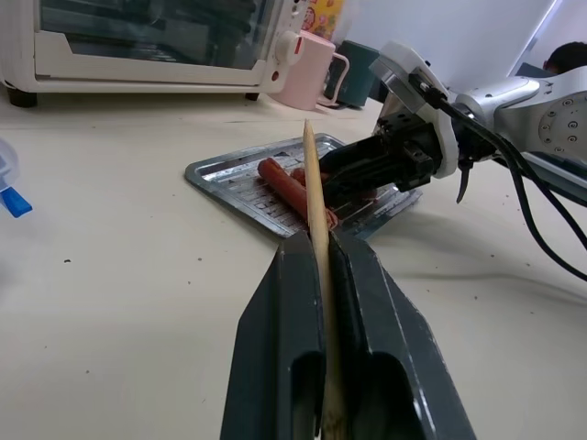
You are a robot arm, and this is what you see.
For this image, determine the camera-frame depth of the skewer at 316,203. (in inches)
I'd say 4.4 inches.

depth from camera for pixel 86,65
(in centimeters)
Approximately 27.5 centimeters.

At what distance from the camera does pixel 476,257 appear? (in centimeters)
It's about 33.1 centimeters away.

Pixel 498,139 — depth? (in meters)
About 0.262 meters from the camera.

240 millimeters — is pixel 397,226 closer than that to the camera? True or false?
false

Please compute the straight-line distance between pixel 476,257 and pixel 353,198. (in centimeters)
That's roughly 12.9 centimeters.

